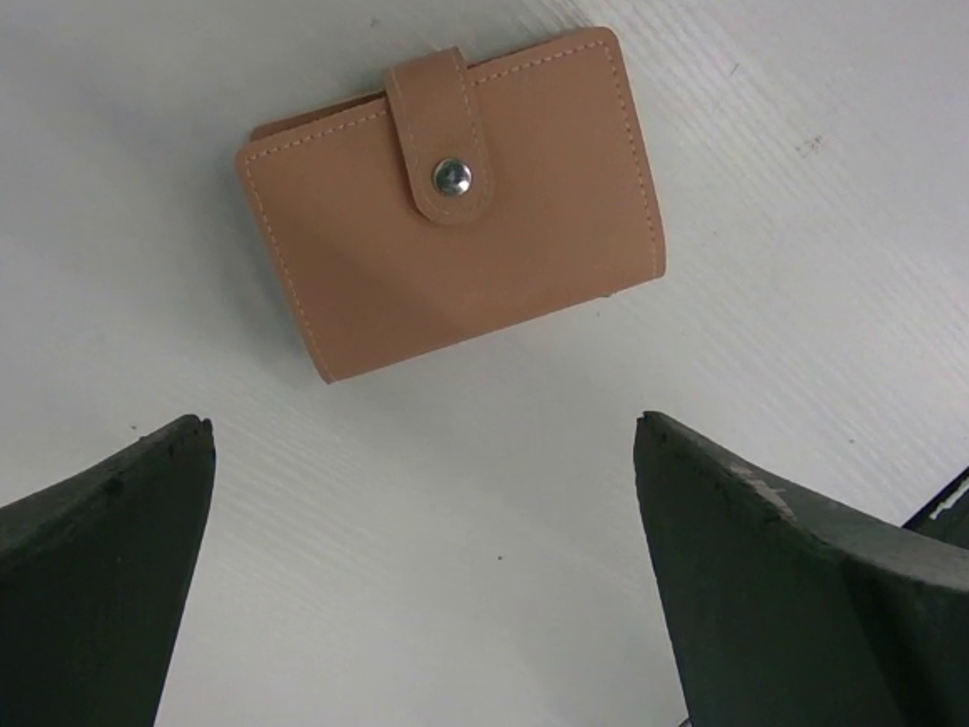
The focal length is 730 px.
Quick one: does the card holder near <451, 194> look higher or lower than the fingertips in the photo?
The card holder near <451, 194> is higher in the photo.
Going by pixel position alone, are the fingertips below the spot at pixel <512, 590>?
No.
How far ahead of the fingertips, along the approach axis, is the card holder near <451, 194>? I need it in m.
0.066 metres along the approach axis.
